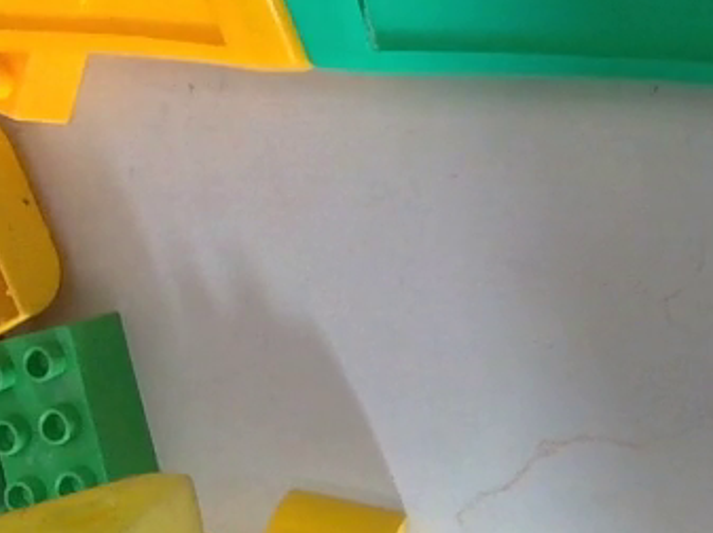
- Which side of centre would the green lego near <62, 390> appear on in a copy of this photo wrongly mirrored left-to-right once, right or left?
A: left B: right
- B
- To get closer to the green lego near <62, 390>, which way should the gripper slide sideways in the camera's view, right or left?
A: left B: right
- A
